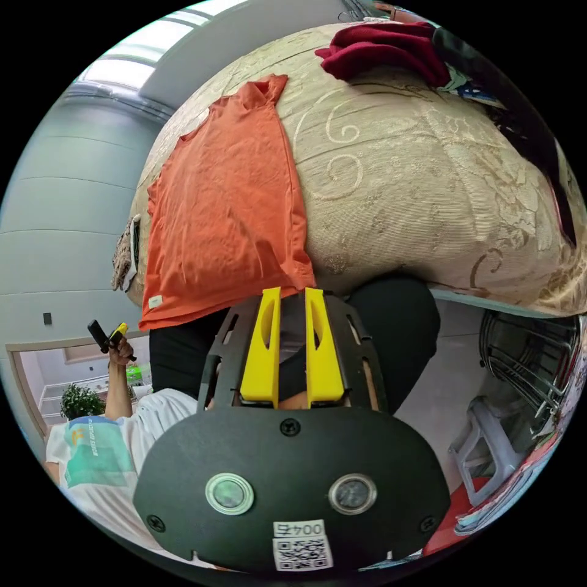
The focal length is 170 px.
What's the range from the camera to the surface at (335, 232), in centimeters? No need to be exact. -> Approximately 23 cm.
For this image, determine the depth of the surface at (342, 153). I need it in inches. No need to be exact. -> 8 in from the camera.
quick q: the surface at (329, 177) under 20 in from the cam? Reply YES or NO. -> YES
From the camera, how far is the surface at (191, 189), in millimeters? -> The camera is 430 mm from the surface at (191, 189).
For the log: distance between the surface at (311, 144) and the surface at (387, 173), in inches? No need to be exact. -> Best guess: 6 in.
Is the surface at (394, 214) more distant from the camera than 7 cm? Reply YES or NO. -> YES
